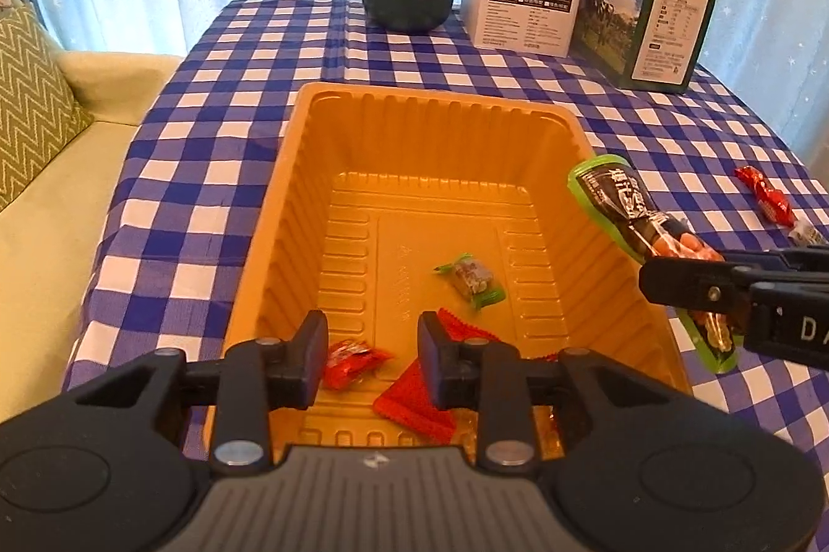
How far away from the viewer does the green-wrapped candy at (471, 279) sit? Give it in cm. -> 27.6 centimetres or so.
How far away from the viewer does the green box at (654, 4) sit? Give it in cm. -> 43.3 centimetres or so.
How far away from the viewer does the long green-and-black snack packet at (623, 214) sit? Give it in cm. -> 17.9 centimetres or so.
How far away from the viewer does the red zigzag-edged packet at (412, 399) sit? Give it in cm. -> 22.2 centimetres or so.
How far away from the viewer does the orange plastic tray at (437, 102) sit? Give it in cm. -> 33.4 centimetres or so.
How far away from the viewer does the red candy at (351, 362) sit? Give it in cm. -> 23.6 centimetres or so.
